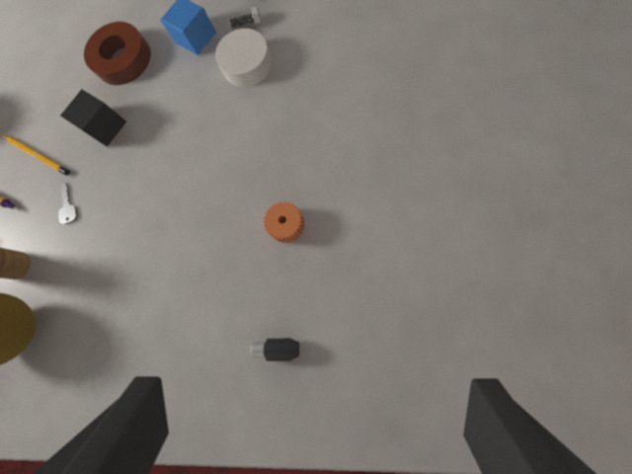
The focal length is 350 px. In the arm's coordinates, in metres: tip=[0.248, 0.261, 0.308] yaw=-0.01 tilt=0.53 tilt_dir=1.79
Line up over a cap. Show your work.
Cap: at (243, 57)
Going straight down, the gripper lands at: (353, 342)
Gap right in the picture ≈ -0.106 m
Gap up in the picture ≈ 0.281 m
Picture right, in the arm's axes = (cos(yaw), sin(yaw)) = (cos(-0.01), sin(-0.01)) = (1.000, -0.010)
Picture up, in the arm's axes = (-sin(yaw), cos(yaw)) = (0.010, 1.000)
Move = gap right * picture right + gap up * picture up = -0.106 * (1.000, -0.010) + 0.281 * (0.010, 1.000) = (-0.103, 0.282) m
Target = tip + move = (0.248, 0.261) + (-0.103, 0.282) = (0.145, 0.543) m
Distance to move = sqrt((-0.103)^2 + 0.282^2) = 0.300 m
Lined up before the move (within 0.02 m)? 0.300 >= 0.02, so no
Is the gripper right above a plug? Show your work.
Plug: at (276, 350)
Going straight down, the gripper lands at: (353, 342)
Gap right in the picture ≈ -0.063 m
Gap up in the picture ≈ -0.006 m
Picture right, in the arm's axes = (cos(yaw), sin(yaw)) = (cos(-0.01), sin(-0.01)) = (1.000, -0.010)
Picture up, in the arm's axes = (-sin(yaw), cos(yaw)) = (0.010, 1.000)
Move = gap right * picture right + gap up * picture up = -0.063 * (1.000, -0.010) + (-0.006) * (0.010, 1.000) = (-0.063, -0.005) m
Target = tip + move = (0.248, 0.261) + (-0.063, -0.005) = (0.185, 0.256) m
Distance to move = sqrt((-0.063)^2 + (-0.005)^2) = 0.063 m
Lined up (within 0.02 m)? 0.063 >= 0.02, so no
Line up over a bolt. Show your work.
Bolt: at (247, 19)
Going straight down, the gripper lands at: (353, 342)
Gap right in the picture ≈ -0.108 m
Gap up in the picture ≈ 0.340 m
Picture right, in the arm's axes = (cos(yaw), sin(yaw)) = (cos(-0.01), sin(-0.01)) = (1.000, -0.010)
Picture up, in the arm's axes = (-sin(yaw), cos(yaw)) = (0.010, 1.000)
Move = gap right * picture right + gap up * picture up = -0.108 * (1.000, -0.010) + 0.340 * (0.010, 1.000) = (-0.105, 0.341) m
Target = tip + move = (0.248, 0.261) + (-0.105, 0.341) = (0.143, 0.602) m
Distance to move = sqrt((-0.105)^2 + 0.341^2) = 0.357 m
Lined up before the move (within 0.02 m)? 0.357 >= 0.02, so no
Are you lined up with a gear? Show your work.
Gear: at (279, 217)
Going straight down, the gripper lands at: (353, 342)
Gap right in the picture ≈ -0.063 m
Gap up in the picture ≈ 0.109 m
Picture right, in the arm's axes = (cos(yaw), sin(yaw)) = (cos(-0.01), sin(-0.01)) = (1.000, -0.010)
Picture up, in the arm's axes = (-sin(yaw), cos(yaw)) = (0.010, 1.000)
Move = gap right * picture right + gap up * picture up = -0.063 * (1.000, -0.010) + 0.109 * (0.010, 1.000) = (-0.062, 0.110) m
Target = tip + move = (0.248, 0.261) + (-0.062, 0.110) = (0.186, 0.371) m
Distance to move = sqrt((-0.062)^2 + 0.110^2) = 0.126 m
Lined up (within 0.02 m)? 0.126 >= 0.02, so no
